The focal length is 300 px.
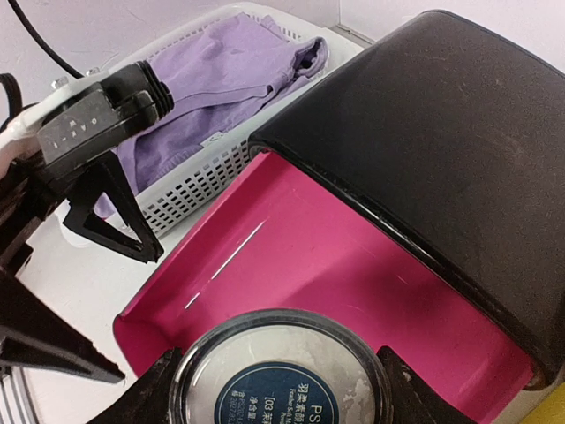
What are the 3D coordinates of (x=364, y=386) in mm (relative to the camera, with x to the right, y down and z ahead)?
(22, 44, 67)

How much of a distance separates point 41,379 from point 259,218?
0.368m

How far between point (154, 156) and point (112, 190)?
0.395 feet

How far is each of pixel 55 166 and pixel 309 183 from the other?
0.431ft

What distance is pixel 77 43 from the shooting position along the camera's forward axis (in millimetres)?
308

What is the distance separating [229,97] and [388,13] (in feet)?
1.086

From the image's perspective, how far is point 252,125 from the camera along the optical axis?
9.93 inches

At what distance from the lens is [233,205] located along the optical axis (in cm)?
16.8

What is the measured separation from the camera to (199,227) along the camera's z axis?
163mm

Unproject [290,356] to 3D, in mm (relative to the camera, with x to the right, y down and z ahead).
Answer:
(4, 37, 73)

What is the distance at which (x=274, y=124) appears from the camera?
14.2 cm

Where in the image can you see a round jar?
[282, 375]

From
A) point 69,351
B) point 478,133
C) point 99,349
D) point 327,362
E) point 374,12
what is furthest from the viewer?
point 374,12

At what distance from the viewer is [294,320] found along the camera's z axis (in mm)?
78

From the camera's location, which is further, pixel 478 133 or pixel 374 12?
pixel 374 12

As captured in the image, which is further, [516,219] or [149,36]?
[149,36]

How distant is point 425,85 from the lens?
0.137 metres

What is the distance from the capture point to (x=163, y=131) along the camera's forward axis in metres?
0.300
